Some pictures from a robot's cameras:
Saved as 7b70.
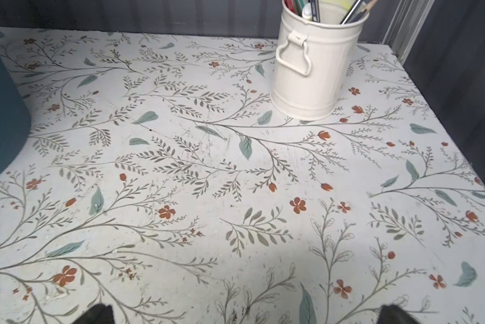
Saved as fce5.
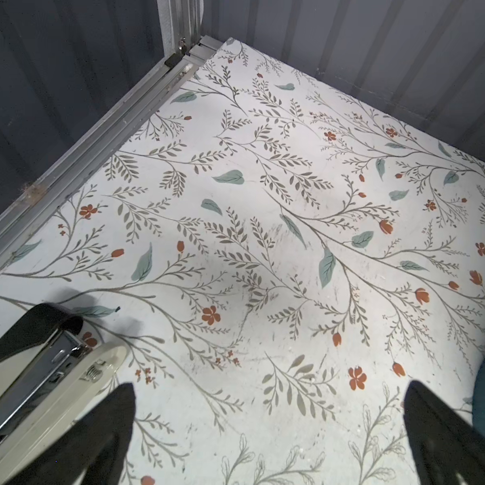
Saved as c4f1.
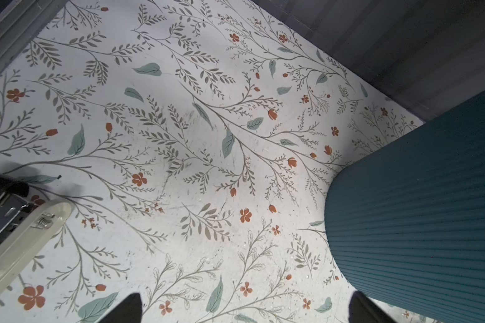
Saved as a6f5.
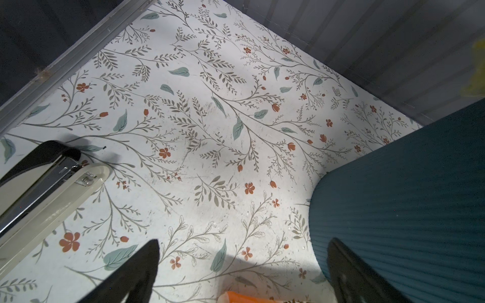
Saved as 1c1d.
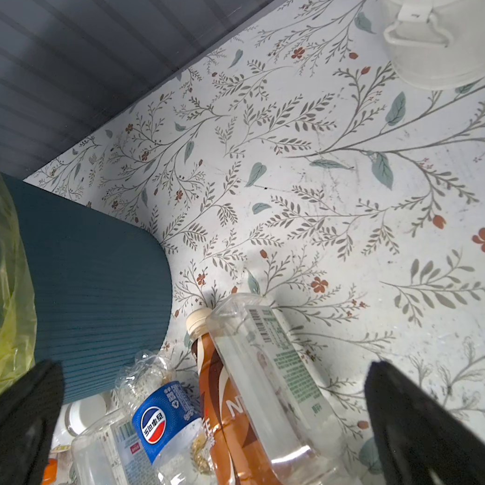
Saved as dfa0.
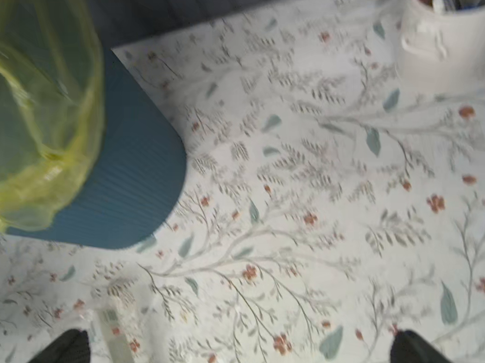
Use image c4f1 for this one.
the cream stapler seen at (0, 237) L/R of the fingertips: left
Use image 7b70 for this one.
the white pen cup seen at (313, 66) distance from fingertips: 0.26 m
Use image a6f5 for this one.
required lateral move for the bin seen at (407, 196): right
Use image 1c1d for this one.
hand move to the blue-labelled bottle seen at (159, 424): left by 0.05 m / down by 0.22 m / forward by 0.11 m
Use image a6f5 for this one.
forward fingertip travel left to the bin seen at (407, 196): 0.05 m
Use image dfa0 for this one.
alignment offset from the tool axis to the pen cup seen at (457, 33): right by 0.20 m / up by 0.07 m
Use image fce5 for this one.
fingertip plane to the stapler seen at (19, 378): 0.05 m
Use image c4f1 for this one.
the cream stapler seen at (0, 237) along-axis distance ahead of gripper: 0.07 m
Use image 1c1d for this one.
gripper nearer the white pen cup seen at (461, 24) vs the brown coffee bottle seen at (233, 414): the brown coffee bottle
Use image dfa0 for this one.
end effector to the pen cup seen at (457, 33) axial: 0.24 m
